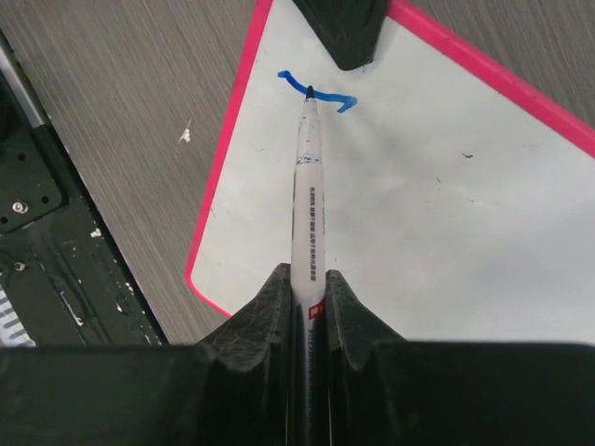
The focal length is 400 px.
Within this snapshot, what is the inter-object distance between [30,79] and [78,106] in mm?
46

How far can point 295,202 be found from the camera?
12.8cm

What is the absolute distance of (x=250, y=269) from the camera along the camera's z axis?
0.29 m

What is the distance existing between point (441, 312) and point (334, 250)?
7.0 centimetres

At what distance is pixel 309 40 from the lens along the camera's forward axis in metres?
0.15

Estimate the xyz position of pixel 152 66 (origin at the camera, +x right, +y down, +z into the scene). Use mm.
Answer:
(-123, -133, 348)

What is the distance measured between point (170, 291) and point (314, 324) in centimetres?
28.4

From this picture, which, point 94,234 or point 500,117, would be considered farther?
point 94,234

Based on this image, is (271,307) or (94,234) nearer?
(271,307)

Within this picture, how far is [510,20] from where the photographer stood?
0.33 metres

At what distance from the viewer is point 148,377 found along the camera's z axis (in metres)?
0.03

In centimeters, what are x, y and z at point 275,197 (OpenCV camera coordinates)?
(-1.2, -1.4, 22.4)

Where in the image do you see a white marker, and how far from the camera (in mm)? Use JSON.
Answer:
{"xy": [310, 195], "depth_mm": 126}

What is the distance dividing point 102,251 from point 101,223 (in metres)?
0.03

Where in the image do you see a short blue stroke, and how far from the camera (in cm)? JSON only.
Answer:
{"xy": [325, 97], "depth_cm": 16.3}

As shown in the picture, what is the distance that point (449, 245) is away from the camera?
0.618 ft

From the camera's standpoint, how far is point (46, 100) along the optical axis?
1.159ft

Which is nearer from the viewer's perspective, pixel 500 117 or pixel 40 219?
pixel 500 117

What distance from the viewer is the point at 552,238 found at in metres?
0.16
